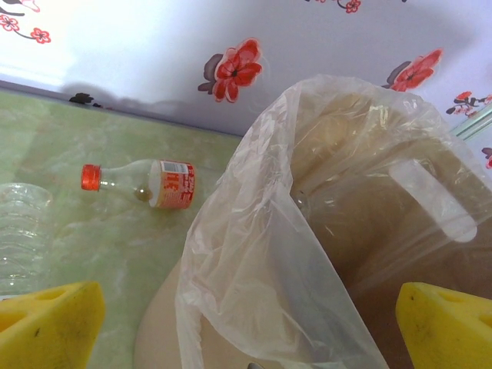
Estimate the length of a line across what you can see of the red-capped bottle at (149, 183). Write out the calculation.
True span ≈ 12.8 cm
Edges: (81, 179), (194, 186)
Span in pixels = √((194 − 81)² + (186 − 179)²) = 113 px
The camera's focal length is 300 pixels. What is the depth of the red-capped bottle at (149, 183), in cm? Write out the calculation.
Distance = focal length × true span / span in pixels = 300 × 12.8 / 113 = 34.0 cm
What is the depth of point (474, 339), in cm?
6.4
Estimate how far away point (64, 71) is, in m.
0.41
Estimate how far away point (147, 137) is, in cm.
46.4
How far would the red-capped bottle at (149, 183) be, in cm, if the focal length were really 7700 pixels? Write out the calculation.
Distance = focal length × true span / span in pixels = 7700 × 12.8 / 113 = 872.2 cm
